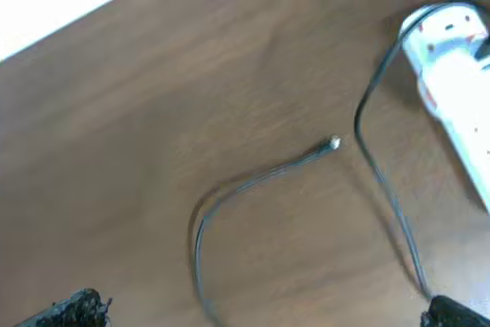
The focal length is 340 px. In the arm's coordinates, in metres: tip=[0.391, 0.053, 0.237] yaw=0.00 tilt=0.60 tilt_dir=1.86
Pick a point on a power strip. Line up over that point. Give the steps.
Power strip: pixel (471, 93)
Where the gripper would land: (315, 257)
Gap right in the image ≈ 0.134 m
Gap up in the image ≈ 0.137 m
Image right, in the arm's axes = (cos(yaw), sin(yaw)) = (cos(0.00), sin(0.00)) = (1.000, 0.000)
Image up, in the arm's axes = (-sin(yaw), cos(yaw)) = (0.000, 1.000)
Move = gap right × image right + gap up × image up = 0.134 × (1.000, 0.000) + 0.137 × (0.000, 1.000) = (0.134, 0.137) m
Goal = tip + move = (0.391, 0.053) + (0.134, 0.137) = (0.525, 0.190) m
Distance to move = √(0.134² + 0.137²) = 0.192 m
Lined up to begin with (within 0.02 m)? 0.192 ≥ 0.02, so no
